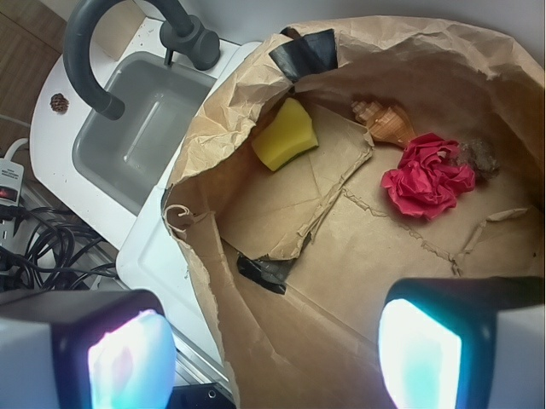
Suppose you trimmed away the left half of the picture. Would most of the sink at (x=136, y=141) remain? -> No.
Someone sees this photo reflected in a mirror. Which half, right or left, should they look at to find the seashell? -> Left.
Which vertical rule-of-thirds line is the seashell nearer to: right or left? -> Right.
